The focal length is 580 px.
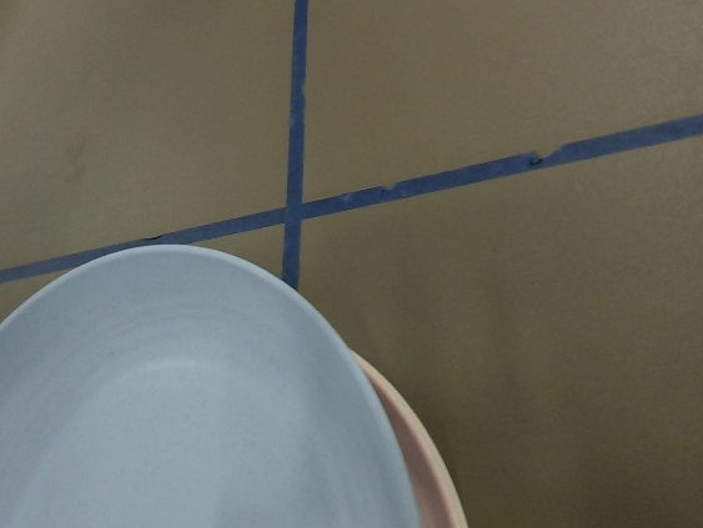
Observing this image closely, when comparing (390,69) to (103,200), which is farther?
(103,200)

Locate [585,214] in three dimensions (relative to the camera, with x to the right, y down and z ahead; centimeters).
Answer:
(10.2, -2.2, 25.0)

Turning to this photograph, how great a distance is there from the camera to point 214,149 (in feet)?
1.226

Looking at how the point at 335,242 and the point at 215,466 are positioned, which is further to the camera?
the point at 335,242

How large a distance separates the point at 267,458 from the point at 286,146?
8.00 inches

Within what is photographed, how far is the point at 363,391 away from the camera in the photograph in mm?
175

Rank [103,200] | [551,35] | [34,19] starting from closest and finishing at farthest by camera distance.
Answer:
[551,35], [103,200], [34,19]

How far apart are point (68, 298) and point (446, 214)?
168 millimetres

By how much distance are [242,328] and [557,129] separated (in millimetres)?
176

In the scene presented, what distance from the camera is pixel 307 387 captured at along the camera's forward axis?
0.645 feet

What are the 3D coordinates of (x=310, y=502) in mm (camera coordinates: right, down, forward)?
(-13, 78, 188)

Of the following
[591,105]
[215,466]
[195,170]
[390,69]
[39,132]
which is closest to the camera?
[215,466]

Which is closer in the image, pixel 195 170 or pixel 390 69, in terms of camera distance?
pixel 390 69

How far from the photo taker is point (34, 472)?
8.97 inches

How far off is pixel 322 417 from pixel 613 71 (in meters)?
0.211

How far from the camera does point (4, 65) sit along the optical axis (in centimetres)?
52.8

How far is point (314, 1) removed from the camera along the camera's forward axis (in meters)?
0.383

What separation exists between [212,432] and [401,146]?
177 millimetres

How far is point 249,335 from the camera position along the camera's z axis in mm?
208

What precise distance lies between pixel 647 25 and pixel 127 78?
35.5cm

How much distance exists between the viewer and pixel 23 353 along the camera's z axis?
0.734ft

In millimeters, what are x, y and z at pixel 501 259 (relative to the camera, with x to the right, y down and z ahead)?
(68, -2, 259)

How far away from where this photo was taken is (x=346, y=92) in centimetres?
34.1
